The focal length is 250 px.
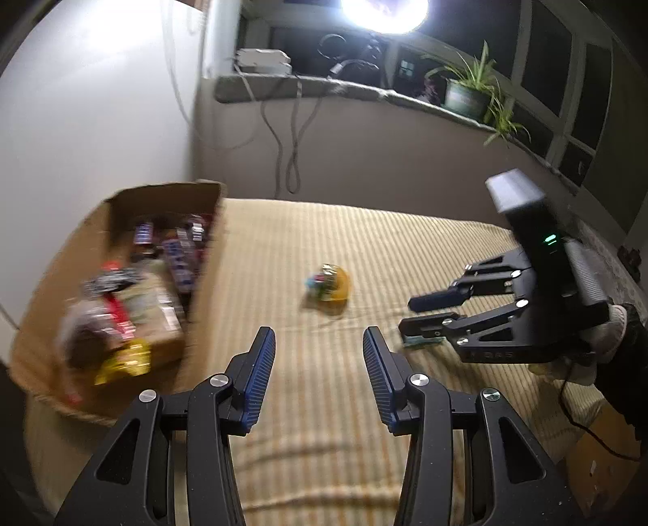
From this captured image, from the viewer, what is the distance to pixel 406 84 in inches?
39.75

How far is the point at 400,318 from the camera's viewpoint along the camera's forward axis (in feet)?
0.766

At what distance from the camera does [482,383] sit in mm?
181

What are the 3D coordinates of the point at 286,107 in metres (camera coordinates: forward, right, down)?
(0.512, -0.079, -0.395)

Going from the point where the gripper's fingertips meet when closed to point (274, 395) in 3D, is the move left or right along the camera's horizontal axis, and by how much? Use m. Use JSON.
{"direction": "left", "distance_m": 0.032}

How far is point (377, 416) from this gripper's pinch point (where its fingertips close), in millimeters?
90

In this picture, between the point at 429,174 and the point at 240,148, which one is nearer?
the point at 240,148

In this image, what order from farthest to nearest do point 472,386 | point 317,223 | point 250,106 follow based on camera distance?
1. point 250,106
2. point 317,223
3. point 472,386

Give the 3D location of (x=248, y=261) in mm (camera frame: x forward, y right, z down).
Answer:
(261, -76, -9)

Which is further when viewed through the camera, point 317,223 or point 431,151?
point 431,151

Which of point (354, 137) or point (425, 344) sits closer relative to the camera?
point (425, 344)

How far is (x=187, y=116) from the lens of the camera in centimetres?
44.8

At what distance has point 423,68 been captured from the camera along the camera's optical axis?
3.073 ft

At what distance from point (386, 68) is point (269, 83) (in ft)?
3.009

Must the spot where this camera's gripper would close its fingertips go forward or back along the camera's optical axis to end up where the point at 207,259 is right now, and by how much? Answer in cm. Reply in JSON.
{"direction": "forward", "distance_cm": 3.6}

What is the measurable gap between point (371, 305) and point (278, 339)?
0.097 meters

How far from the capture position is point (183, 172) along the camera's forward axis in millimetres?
509

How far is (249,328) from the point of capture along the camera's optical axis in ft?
0.662

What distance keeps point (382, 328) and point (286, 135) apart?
1.776 feet

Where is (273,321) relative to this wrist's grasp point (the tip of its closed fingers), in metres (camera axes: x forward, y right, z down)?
(0.081, -0.039, 0.011)

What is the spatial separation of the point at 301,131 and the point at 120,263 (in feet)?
1.688

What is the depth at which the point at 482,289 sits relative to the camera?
182 millimetres

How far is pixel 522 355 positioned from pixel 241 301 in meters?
0.227

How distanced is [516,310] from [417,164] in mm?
617

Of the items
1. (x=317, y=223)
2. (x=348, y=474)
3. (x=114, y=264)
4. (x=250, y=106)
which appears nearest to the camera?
(x=348, y=474)

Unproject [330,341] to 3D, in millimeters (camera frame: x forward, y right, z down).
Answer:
(205, 9, 61)

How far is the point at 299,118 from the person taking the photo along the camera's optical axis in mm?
535
